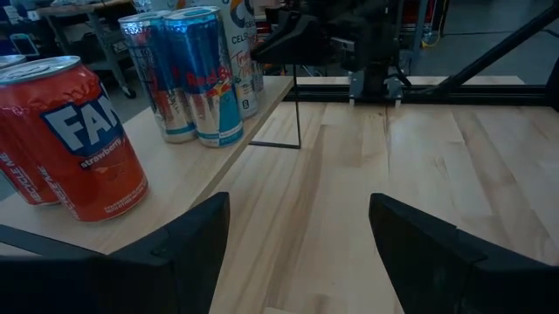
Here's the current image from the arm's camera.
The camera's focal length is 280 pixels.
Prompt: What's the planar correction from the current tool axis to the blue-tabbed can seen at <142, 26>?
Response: Left 0.140 m and up 0.083 m

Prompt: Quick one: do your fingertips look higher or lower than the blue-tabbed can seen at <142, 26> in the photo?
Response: Lower

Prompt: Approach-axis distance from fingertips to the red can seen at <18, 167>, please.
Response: Roughly 0.113 m

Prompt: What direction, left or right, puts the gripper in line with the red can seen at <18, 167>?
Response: Left

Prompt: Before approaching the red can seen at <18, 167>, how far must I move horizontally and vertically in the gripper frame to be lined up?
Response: Left 0.222 m and down 0.027 m

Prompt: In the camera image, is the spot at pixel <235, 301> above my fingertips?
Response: No

